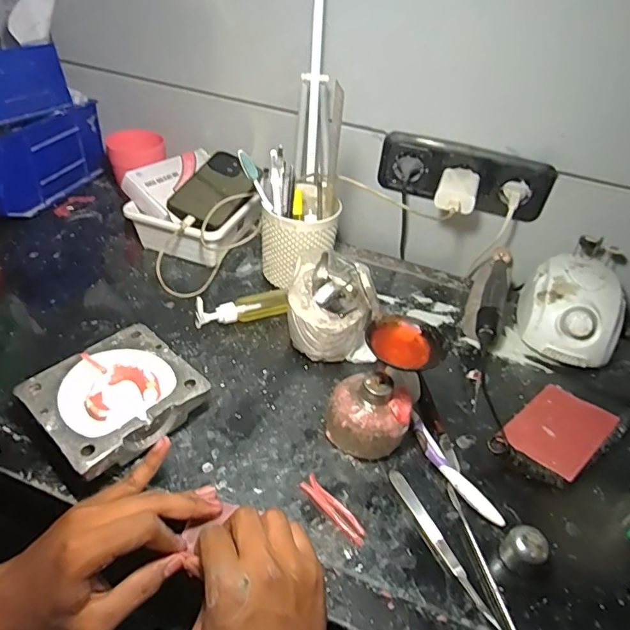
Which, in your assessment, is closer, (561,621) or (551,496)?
(561,621)

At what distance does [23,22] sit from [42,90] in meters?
0.084

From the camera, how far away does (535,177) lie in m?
0.600

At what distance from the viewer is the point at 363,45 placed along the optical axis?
0.591 metres

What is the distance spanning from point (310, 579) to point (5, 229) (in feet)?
2.010

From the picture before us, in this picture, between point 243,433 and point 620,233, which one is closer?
point 243,433

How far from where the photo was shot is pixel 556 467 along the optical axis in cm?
43.6

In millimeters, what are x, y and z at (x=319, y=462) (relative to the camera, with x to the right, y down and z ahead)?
(4, 136, 439)

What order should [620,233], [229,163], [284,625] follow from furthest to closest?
[229,163] → [620,233] → [284,625]

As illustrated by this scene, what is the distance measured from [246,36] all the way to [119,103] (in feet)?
0.749

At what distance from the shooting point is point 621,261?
2.048ft

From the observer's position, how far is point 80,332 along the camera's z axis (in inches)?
20.90

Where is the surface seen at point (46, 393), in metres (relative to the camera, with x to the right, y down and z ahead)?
(-0.235, 0.068, 0.418)

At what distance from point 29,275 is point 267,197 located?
1.010 feet

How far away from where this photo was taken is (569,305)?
548 millimetres

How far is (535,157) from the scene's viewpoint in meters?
0.584

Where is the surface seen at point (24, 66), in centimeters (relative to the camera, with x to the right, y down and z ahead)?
(-38.7, -33.1, 63.8)

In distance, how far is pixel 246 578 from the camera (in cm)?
29.4

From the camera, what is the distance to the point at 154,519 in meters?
0.339

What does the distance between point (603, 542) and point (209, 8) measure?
0.856 m

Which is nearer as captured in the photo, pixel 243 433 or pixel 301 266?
pixel 243 433

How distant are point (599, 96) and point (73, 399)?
24.40 inches

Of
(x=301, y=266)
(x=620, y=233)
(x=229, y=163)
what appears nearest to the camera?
(x=301, y=266)
